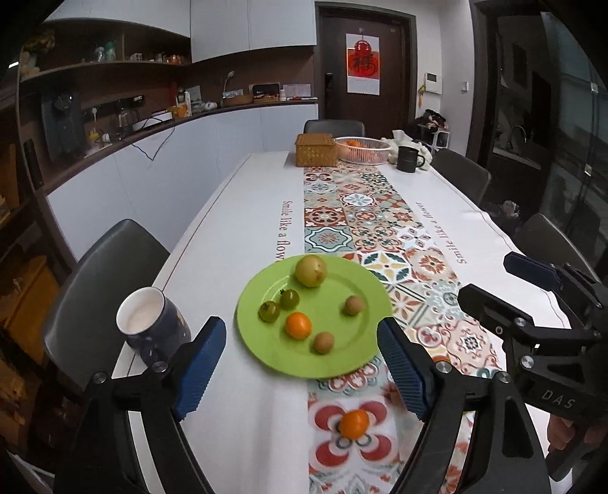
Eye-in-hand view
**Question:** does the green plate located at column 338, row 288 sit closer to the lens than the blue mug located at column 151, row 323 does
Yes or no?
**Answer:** no

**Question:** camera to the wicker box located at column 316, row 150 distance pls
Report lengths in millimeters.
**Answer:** 818

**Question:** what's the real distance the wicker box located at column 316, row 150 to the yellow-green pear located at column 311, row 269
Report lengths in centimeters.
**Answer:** 63.8

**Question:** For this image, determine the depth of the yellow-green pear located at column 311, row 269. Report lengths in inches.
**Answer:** 13.6

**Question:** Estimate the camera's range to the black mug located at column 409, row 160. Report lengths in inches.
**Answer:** 31.5

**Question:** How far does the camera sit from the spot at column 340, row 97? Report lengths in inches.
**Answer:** 74.0

